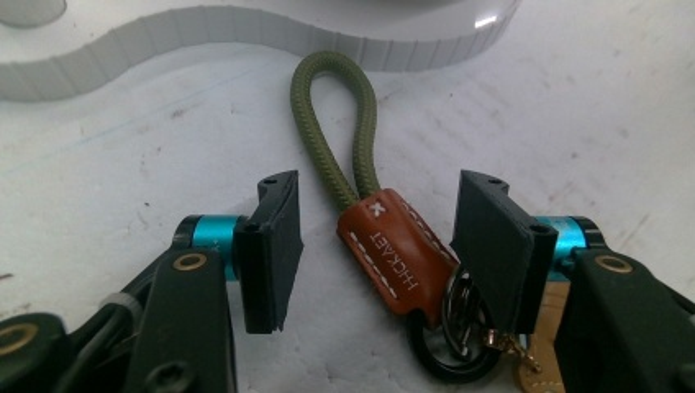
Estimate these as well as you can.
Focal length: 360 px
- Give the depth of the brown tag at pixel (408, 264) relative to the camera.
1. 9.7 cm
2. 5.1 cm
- 1
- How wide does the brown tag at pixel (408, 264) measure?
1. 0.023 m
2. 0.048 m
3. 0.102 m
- 1
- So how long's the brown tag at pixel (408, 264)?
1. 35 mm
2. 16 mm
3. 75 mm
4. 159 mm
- 1
